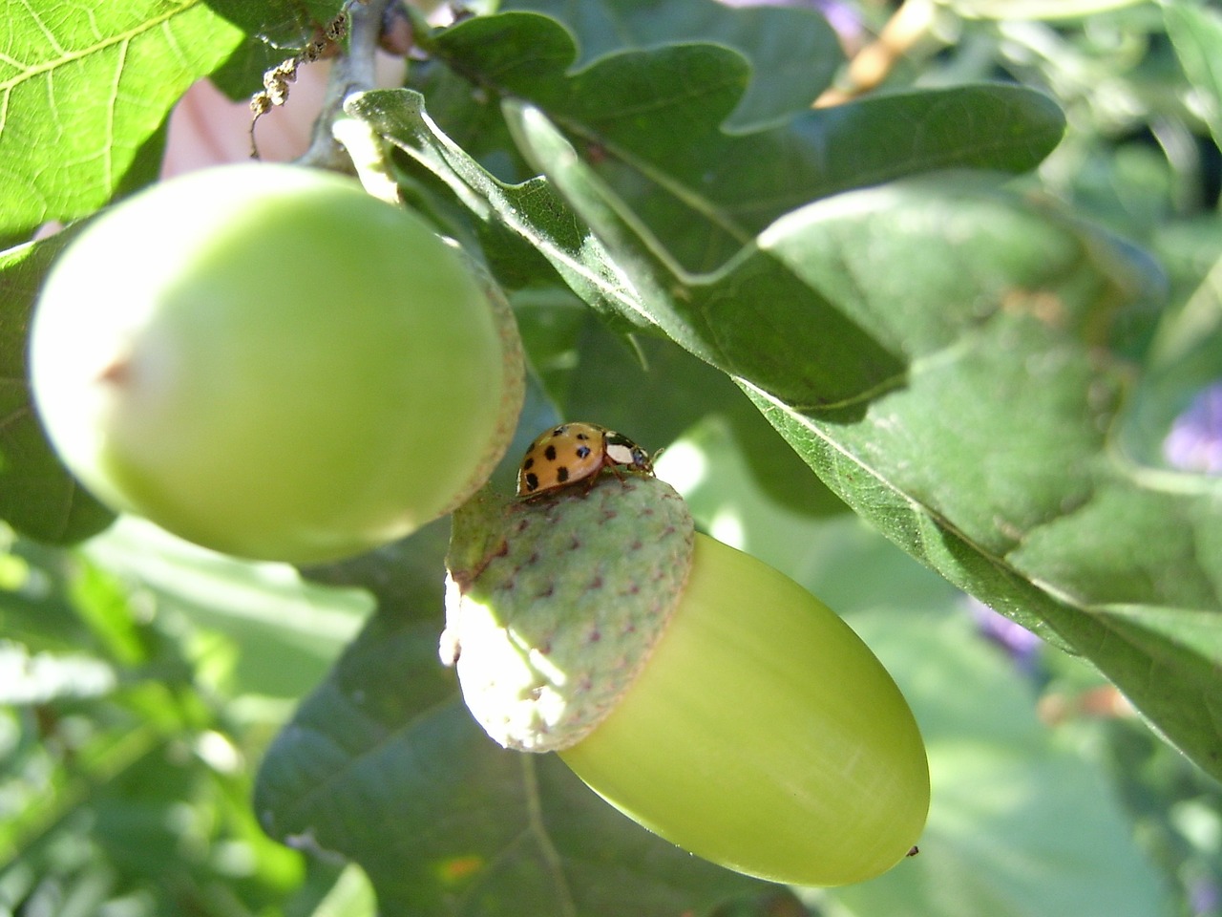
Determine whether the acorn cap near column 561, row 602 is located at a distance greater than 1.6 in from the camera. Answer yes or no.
yes
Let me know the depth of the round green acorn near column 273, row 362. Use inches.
2.9 in
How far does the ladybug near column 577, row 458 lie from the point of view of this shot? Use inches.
3.7 in
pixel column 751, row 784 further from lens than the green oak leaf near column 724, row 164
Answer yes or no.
no
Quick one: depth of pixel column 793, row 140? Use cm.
11.5 cm
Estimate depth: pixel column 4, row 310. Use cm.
9.6 cm
